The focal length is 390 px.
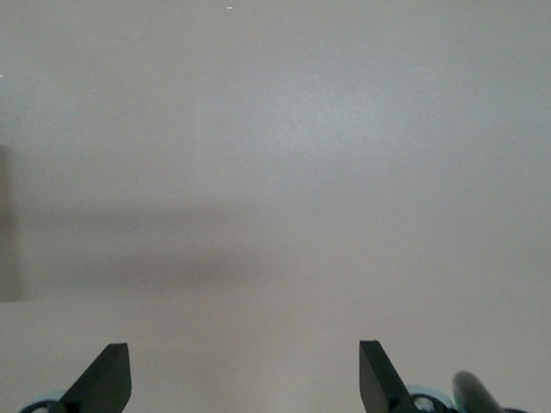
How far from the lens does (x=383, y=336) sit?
658 millimetres

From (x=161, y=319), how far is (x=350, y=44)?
533mm

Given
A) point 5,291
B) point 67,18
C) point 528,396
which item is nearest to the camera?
point 67,18

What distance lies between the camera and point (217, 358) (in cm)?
65.4

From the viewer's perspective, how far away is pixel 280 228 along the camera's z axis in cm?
62.9

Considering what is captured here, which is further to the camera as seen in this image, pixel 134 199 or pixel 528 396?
pixel 528 396

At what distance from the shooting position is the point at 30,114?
0.595 metres

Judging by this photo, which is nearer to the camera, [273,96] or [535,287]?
[273,96]

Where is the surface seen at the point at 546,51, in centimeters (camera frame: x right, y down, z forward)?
(42.2, -24.1, 60.6)

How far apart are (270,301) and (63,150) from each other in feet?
1.338

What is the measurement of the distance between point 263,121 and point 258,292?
27.7cm

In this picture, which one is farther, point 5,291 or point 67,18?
point 5,291

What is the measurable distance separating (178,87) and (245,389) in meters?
0.510

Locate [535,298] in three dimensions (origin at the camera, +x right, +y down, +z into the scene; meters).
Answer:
(0.438, 0.156, 0.657)

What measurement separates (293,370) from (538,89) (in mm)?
603

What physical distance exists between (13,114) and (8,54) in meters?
0.089

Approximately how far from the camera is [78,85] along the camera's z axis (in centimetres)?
59.2

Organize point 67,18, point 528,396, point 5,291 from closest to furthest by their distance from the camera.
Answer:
point 67,18, point 5,291, point 528,396

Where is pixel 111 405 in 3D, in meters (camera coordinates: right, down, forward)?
(-0.057, 0.069, 0.133)

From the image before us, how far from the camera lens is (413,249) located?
0.640 m

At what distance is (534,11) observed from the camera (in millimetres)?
598

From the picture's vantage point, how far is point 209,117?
604mm

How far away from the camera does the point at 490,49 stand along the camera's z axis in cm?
60.4
